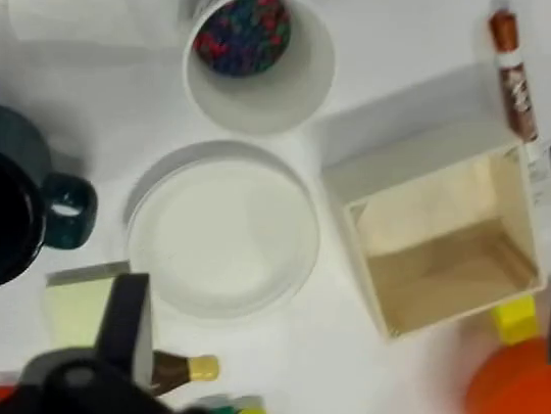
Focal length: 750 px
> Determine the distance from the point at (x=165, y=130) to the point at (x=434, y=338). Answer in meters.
Roughly 0.313 meters.
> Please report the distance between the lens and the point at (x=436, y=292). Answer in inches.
It's about 24.1 inches away.
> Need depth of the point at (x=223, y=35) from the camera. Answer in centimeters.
Maybe 49.3 centimeters.
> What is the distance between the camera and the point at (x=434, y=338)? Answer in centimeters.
It's roughly 68.5 centimeters from the lens.
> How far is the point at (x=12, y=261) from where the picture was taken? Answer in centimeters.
Maybe 47.2 centimeters.
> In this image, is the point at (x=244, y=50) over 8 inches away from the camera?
yes
